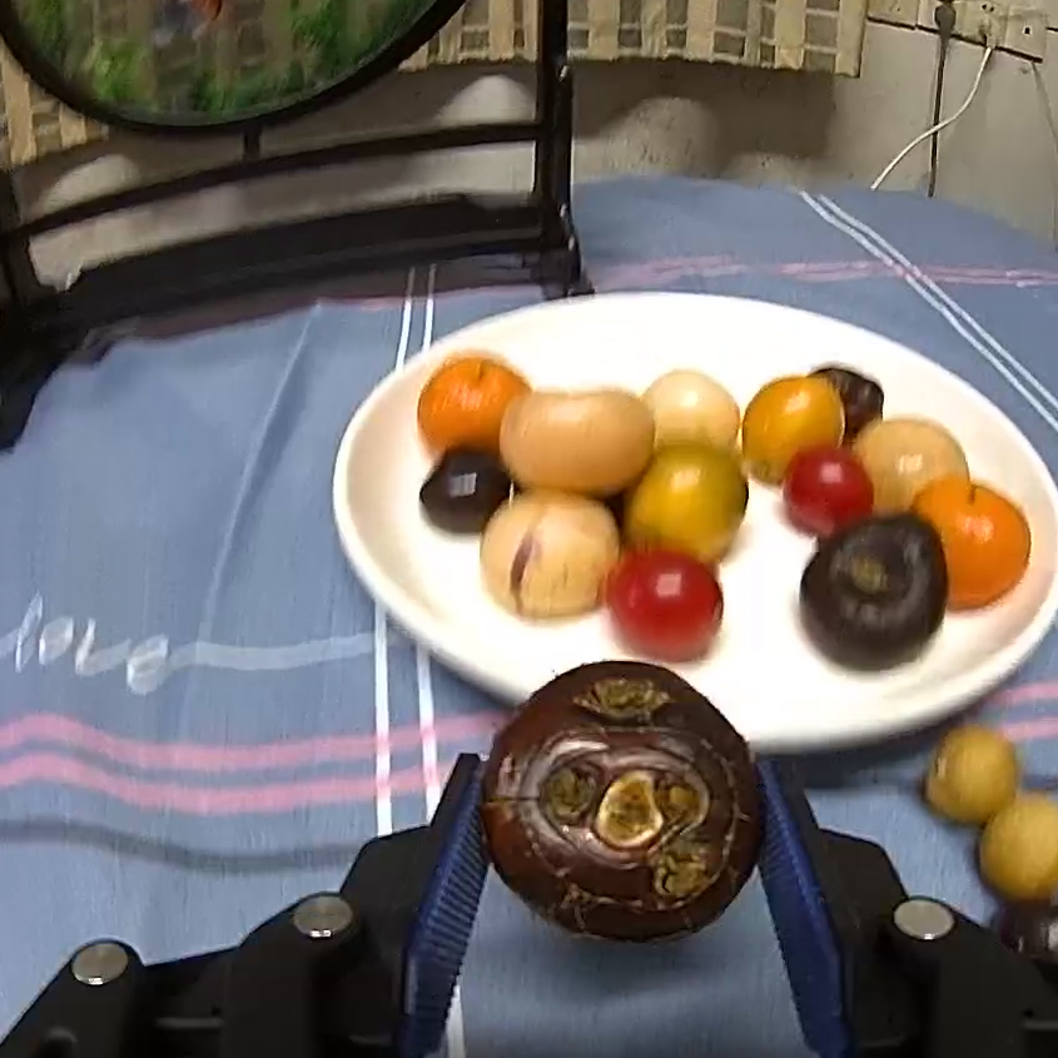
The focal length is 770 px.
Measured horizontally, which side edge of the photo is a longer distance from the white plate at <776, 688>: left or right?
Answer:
left
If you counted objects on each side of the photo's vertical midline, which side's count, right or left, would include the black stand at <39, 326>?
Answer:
left
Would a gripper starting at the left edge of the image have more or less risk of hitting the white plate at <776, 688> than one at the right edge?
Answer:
less
